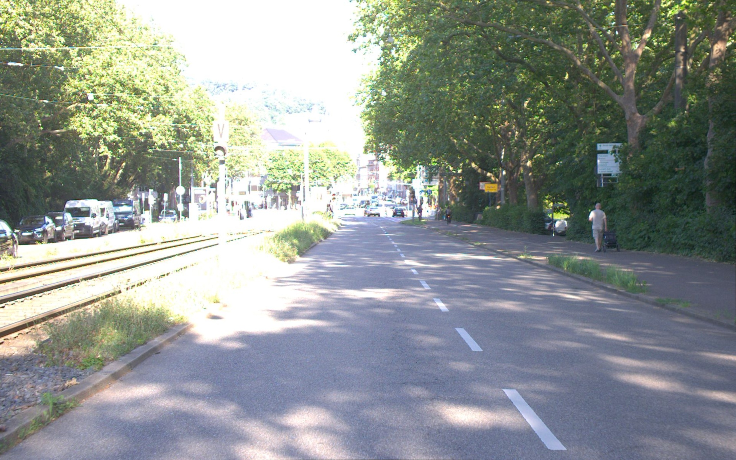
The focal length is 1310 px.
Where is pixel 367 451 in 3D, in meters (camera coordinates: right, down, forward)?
(0.02, 1.46, 8.55)

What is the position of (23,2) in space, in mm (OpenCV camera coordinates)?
(-14040, -9087, 53937)

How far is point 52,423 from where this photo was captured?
29.9 ft

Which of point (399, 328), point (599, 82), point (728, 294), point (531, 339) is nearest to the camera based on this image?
point (531, 339)

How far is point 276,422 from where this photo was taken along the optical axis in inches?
383

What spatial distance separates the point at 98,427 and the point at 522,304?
14.1 meters

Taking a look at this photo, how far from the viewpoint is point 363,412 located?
1020 cm

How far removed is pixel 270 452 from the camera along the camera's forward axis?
27.9 feet

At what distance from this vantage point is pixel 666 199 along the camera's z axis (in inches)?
1645

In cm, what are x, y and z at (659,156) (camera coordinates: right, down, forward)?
(937, -216, 4186)

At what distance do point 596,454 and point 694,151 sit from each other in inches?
1235

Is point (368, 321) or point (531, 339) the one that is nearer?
point (531, 339)

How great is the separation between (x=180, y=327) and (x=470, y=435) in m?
7.39

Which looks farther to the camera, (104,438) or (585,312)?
(585,312)

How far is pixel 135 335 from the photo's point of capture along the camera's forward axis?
14.2 meters

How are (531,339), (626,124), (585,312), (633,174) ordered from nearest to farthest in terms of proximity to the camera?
(531,339), (585,312), (633,174), (626,124)

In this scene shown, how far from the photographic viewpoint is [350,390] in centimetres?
1152

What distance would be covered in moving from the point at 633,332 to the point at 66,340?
7967 millimetres

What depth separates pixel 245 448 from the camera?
8.67 metres

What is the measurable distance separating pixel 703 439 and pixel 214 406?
3859 millimetres

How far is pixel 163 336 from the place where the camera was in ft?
49.3

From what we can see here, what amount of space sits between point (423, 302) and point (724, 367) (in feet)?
31.3
